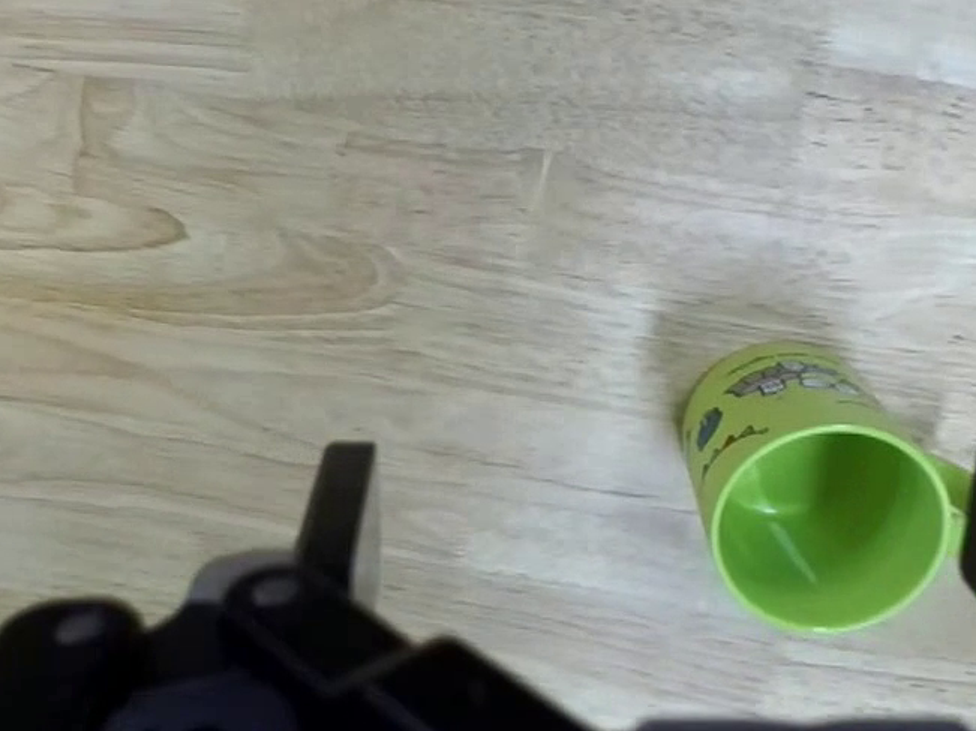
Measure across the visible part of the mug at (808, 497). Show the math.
Physical size ≈ 12.1 cm
Opposite edges: (688, 392), (918, 594)
Apparent size = sqrt((918 - 688)^2 + (594 - 392)^2) = 306 px
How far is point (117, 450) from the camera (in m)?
0.511
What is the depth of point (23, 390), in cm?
50.4
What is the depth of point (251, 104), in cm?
45.6
